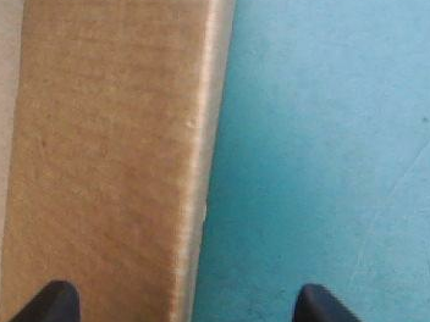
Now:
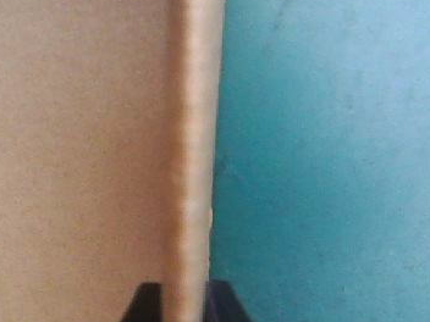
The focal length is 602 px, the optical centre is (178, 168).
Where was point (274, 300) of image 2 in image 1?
[227, 270]
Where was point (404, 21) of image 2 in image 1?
[306, 47]
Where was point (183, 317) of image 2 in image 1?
moved
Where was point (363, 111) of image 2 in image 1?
[282, 116]
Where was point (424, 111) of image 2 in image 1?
[327, 113]
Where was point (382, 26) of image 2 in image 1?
[290, 51]
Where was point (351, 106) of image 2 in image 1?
[273, 112]
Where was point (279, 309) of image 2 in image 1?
[232, 277]
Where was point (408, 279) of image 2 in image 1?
[329, 245]
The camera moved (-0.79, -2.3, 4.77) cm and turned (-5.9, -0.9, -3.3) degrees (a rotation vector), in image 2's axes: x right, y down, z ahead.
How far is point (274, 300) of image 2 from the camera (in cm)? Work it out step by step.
In image 1: (227, 270)
Lens distortion: small
Without the rotation = (227, 270) rotated by (5.9, 0.9, 3.3) degrees = (232, 210)
Shift in y = 210 - 300 = -90 px
Pixels from centre = 210 - 168 = 42 px
Depth = (focal length * move down - pixels from centre * move ahead) / shift = (602 * (-2.3) - 42 * 4.77) / (-90) = (-1384.6 - 200.34) / (-90) = -1584.94 / (-90) = 17.6 cm
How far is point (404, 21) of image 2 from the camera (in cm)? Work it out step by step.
In image 1: (306, 47)
Lens distortion: small
Without the rotation = (306, 47) rotated by (5.9, 0.9, 3.3) degrees = (328, -11)
Shift in x = 328 - 404 = -76 px
Pixels from centre = 328 - 178 = 150 px
Depth = (focal length * move right - pixels from centre * move ahead) / shift = (602 * (-0.79) - 150 * 4.77) / (-76) = (-475.58 - 715.5) / (-76) = -1191.08 / (-76) = 15.7 cm
